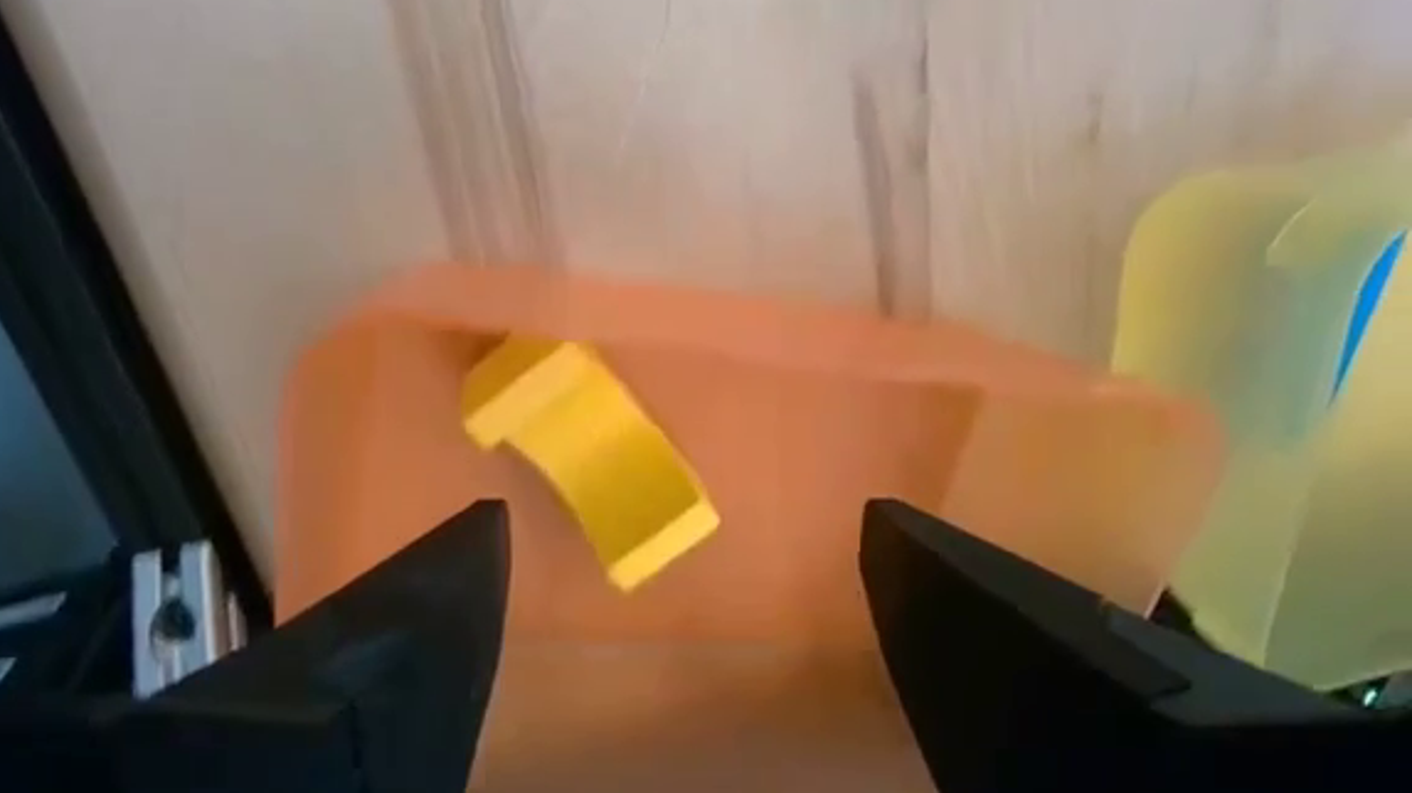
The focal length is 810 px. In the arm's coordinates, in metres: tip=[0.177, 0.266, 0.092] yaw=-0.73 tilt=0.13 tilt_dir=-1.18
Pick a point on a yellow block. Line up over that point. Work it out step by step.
Yellow block: pixel (585, 461)
Where the gripper would land: (625, 339)
Error right in the image ≈ -0.011 m
Error up in the image ≈ -0.027 m
Image right, in the arm's axes = (cos(yaw), sin(yaw)) = (cos(-0.73), sin(-0.73)) = (0.745, -0.667)
Image up, in the arm's axes = (-sin(yaw), cos(yaw)) = (0.667, 0.745)
Move = error right · image right + error up · image up = -0.011 · (0.745, -0.667) + (-0.027) · (0.667, 0.745) = (-0.026, -0.013) m
Target = tip + move = (0.177, 0.266) + (-0.026, -0.013) = (0.151, 0.253) m
Distance to move = √((-0.026)² + (-0.013)²) = 0.029 m
Lined up already (within 0.02 m)? 0.029 ≥ 0.02, so no
